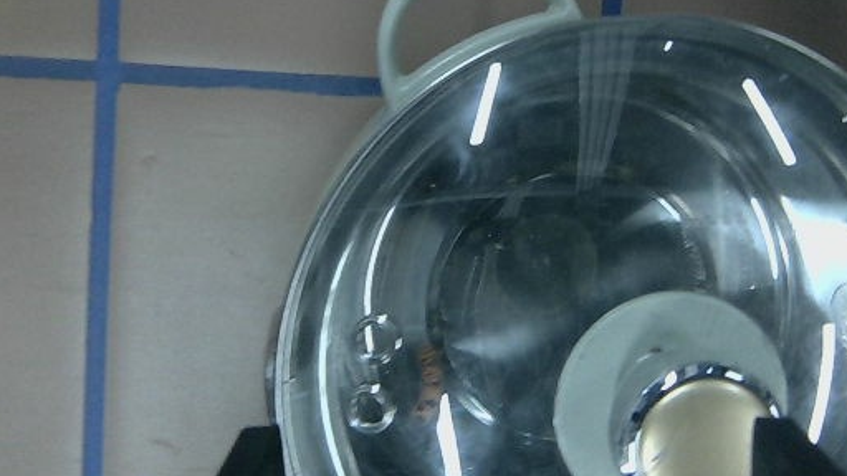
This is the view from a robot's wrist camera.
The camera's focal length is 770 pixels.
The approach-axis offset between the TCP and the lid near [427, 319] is 16.4cm.
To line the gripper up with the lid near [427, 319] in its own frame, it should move 2.3cm to the left and 2.6cm down.
